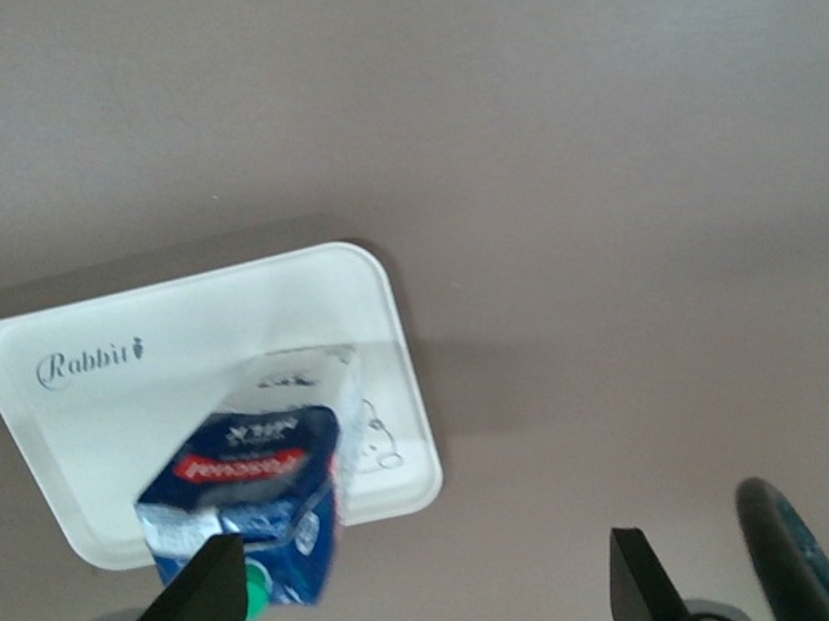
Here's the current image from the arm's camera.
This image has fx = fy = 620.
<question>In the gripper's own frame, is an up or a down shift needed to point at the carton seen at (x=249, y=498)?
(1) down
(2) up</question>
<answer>1</answer>
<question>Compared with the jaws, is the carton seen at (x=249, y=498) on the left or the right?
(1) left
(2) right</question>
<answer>1</answer>
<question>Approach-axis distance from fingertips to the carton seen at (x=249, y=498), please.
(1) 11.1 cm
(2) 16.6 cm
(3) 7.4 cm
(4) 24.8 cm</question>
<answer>1</answer>
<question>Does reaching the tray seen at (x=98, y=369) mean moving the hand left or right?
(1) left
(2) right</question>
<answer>1</answer>
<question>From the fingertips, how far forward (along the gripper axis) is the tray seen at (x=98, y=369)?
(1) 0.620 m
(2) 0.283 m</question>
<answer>2</answer>
